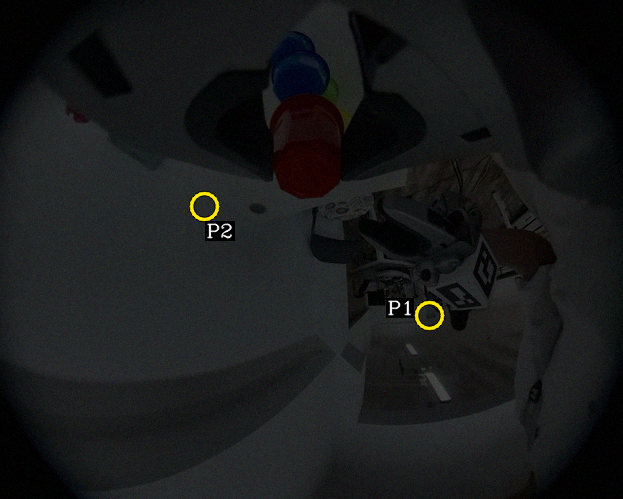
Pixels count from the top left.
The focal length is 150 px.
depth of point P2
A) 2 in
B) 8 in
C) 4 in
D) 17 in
D
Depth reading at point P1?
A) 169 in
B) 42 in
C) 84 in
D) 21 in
A
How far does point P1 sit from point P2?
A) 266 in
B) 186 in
A
